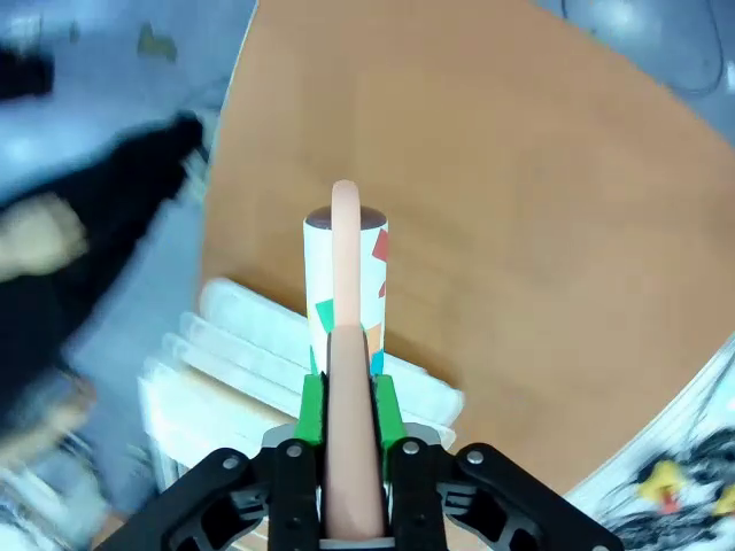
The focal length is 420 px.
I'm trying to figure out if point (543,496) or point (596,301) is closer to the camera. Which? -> point (543,496)
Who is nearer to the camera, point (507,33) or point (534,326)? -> point (507,33)
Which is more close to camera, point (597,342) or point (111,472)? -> point (597,342)
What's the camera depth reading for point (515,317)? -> 40.6 centimeters
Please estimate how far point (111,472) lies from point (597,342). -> 369.9 centimeters
